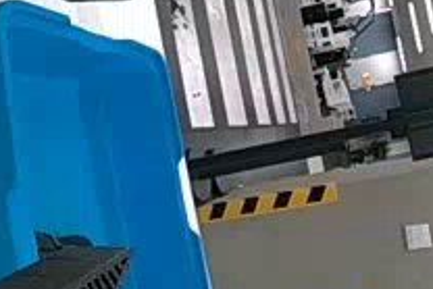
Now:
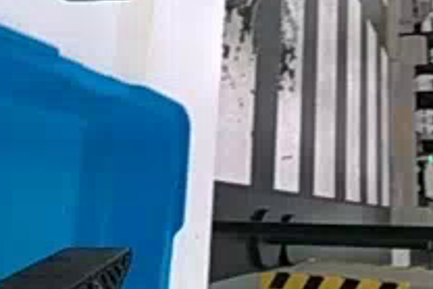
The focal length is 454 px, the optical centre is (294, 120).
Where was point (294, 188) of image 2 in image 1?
[210, 122]
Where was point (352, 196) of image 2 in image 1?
[263, 119]
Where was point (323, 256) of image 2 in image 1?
[249, 180]
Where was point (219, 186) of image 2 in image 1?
hidden
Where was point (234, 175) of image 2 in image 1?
hidden
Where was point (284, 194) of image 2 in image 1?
[202, 130]
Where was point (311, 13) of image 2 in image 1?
out of view
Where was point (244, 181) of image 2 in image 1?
hidden
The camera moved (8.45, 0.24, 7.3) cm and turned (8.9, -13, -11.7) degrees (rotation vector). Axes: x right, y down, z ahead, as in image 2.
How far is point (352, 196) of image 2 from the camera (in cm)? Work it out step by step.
Same point in image 1: (263, 119)
Lens distortion: small
With the camera's turn undone = (263, 119) rotated by (-8.9, 13, 11.7) degrees = (360, 194)
Disparity in x = 360 - 352 = 8 px, too small to triangulate
Depth by eye ≈ 451.0 cm
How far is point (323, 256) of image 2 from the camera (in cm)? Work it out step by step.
Same point in image 1: (249, 180)
Lens distortion: small
With the camera's turn undone = (249, 180) rotated by (-8.9, 13, 11.7) degrees = (333, 254)
Disparity in x = 333 - 323 = 10 px
Pixels from centre = 333 - 294 = 39 px
Depth = (focal length × move right - pixels from centre × move ahead) / disparity = (454 × 8.45 - 39 × 7.3) / 10 = (3836.3 - 284.7) / 10 = 3551.6 / 10 = 355.2 cm
